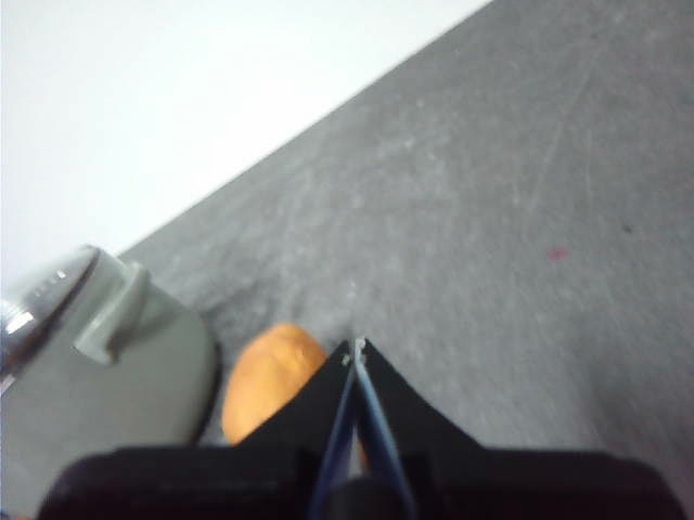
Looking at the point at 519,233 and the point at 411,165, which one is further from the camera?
the point at 411,165

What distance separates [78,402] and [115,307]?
6.0 cm

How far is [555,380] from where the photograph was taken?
0.228m

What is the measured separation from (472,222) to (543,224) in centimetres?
5.7

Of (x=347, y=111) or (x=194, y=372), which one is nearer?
(x=194, y=372)

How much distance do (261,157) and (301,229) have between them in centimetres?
36.8

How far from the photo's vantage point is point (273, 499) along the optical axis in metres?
0.053

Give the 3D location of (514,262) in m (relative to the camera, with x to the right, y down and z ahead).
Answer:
(0.096, 0.003, 0.295)

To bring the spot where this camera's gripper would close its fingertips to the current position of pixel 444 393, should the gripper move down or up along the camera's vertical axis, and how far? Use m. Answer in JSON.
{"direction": "down", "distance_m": 0.047}

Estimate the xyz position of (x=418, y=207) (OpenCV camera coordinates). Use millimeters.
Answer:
(52, -43, 408)

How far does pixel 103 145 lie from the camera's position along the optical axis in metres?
0.855

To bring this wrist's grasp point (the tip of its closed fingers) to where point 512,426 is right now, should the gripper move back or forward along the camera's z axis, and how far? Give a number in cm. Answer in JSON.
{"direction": "forward", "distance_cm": 9.2}

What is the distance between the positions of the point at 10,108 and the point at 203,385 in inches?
28.80

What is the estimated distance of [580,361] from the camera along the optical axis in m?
0.226

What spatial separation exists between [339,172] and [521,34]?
0.242 meters

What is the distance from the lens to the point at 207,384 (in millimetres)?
372

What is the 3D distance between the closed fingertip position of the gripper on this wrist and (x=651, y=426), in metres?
0.134

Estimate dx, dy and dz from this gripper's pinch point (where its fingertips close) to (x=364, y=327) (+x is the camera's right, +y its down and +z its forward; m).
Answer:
(0.007, 0.023, 0.207)

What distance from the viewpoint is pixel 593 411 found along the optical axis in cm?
20.7

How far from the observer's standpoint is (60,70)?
2.530 feet

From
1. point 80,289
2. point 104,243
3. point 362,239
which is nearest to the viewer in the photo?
point 80,289

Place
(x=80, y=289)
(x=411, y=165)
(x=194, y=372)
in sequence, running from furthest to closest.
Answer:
(x=411, y=165) → (x=194, y=372) → (x=80, y=289)

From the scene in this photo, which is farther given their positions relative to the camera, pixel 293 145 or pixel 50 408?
pixel 293 145

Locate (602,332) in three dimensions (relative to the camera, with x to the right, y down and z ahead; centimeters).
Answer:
(11.5, 3.4, 22.9)

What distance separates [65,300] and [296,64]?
54.6cm

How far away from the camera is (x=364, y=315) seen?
0.351 m

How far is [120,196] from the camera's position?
92.5 centimetres
